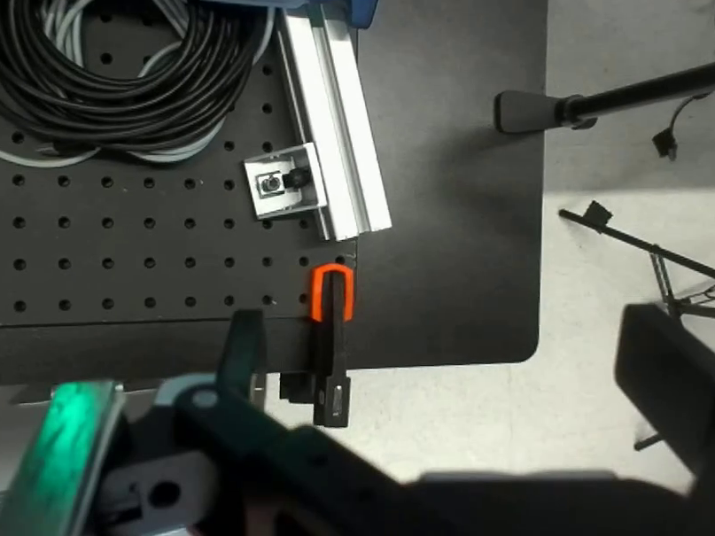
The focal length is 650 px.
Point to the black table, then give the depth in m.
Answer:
(451, 288), 0.490 m

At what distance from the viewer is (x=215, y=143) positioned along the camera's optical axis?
416 millimetres

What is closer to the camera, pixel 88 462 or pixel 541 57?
pixel 88 462

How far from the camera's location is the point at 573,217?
1.367 m

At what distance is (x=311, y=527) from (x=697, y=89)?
413 millimetres

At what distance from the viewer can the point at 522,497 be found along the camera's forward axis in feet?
0.309

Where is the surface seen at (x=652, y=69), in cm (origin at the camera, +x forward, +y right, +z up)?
(143.7, 63.7, 43.1)

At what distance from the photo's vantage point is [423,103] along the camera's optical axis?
1.553 ft

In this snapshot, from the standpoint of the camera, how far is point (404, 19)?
464 millimetres

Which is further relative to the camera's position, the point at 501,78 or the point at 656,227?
the point at 656,227

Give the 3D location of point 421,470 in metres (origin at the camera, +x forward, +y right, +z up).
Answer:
(1.279, 0.123, -0.396)

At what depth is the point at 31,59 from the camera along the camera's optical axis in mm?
362

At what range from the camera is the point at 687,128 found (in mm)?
1487

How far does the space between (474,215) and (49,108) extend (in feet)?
0.980

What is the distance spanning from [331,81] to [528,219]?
0.642ft

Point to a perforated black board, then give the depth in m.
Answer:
(84,244), 0.395 m

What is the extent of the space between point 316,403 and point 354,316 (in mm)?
69

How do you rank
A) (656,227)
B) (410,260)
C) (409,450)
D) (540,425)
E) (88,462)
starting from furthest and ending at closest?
(656,227) > (540,425) > (409,450) > (410,260) > (88,462)

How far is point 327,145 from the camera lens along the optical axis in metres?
0.401
